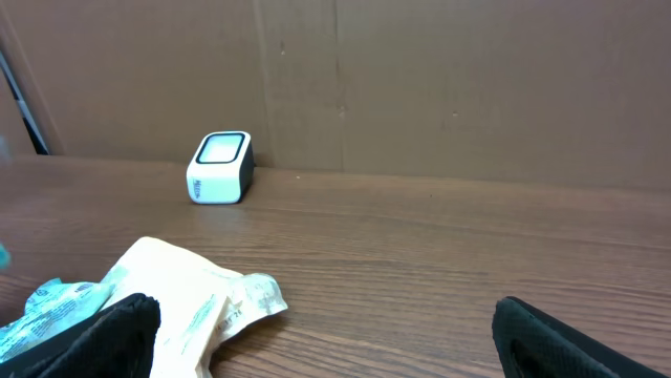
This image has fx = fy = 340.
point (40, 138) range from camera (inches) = 35.9
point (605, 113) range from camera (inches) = 19.6
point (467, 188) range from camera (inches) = 22.4
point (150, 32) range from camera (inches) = 26.2
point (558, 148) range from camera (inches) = 21.2
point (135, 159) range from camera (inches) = 32.5
